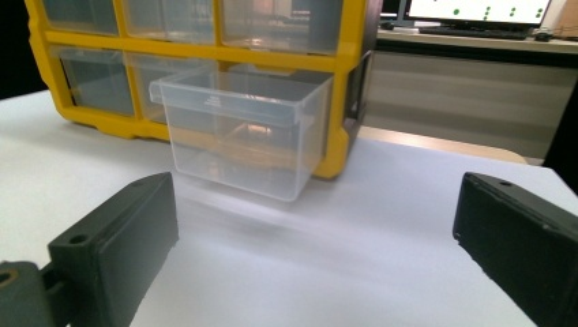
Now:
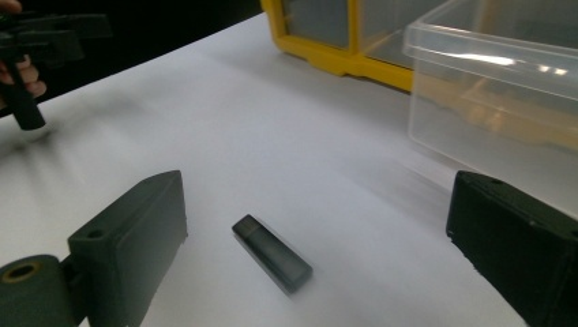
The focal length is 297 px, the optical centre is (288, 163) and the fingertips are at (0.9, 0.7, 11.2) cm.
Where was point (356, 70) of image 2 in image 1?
[142, 131]
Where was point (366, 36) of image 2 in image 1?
[149, 105]
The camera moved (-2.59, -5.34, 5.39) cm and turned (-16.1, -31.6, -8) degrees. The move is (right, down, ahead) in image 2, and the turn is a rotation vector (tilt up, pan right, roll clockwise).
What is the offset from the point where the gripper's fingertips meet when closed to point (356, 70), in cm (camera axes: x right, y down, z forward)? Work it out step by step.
Same point in image 1: (142, 131)
Lens distortion: small
With the camera's turn undone = (142, 131) rotated by (16.1, 31.6, 8) degrees = (324, 39)
Disparity in x = 324 − 356 = -32 px
Pixels from centre = 324 − 288 = 36 px
Depth = (focal length × move right − pixels from centre × move ahead) ÷ disparity = (297 × (-2.59) − 36 × 5.39) ÷ (-32) = (-769.23 − 194.04) ÷ (-32) = -963.27 ÷ (-32) = 30.1 cm
Right of the camera = (x − centre x) × depth ÷ focal length = (356 − 288) × 30.1 ÷ 297 = 6.9 cm
Down from the camera = (y − centre y) × depth ÷ focal length = (70 − 163) × 30.1 ÷ 297 = -9.4 cm
Offset = (right, down, depth) − fingertips = (6.9, -9.4, 30.1) − (0.9, 0.7, 11.2) = (6.0, -10.1, 18.9) cm
Would the fingertips close on that exact spot? no
